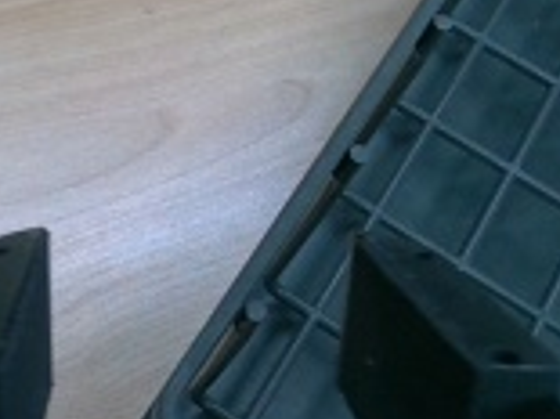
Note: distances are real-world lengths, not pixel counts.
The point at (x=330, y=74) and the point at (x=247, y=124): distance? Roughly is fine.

They're about 31 mm apart.

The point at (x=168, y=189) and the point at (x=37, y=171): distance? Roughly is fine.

They're about 35 mm apart.

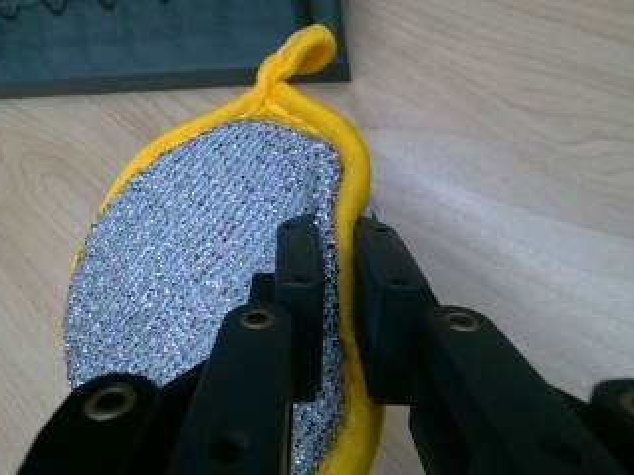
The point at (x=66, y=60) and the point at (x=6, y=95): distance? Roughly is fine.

They're about 51 mm apart.

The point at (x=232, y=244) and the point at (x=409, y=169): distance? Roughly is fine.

They're about 102 mm apart.

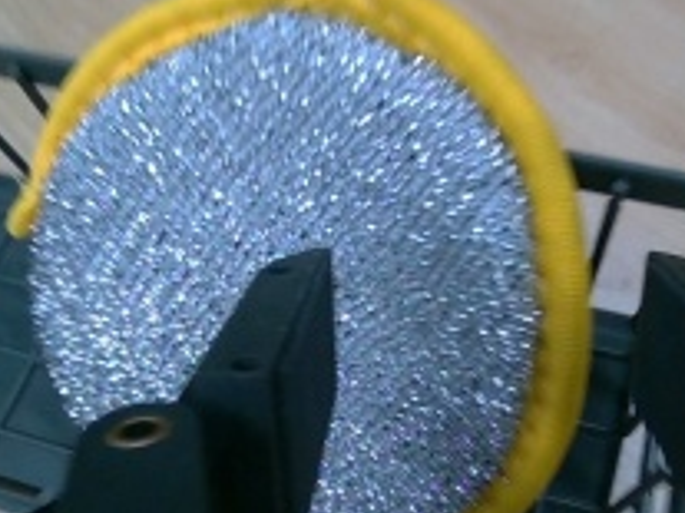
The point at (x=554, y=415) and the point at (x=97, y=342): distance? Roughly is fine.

They're about 94 mm apart.

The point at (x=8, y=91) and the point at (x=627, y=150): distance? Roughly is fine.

They're about 246 mm apart.

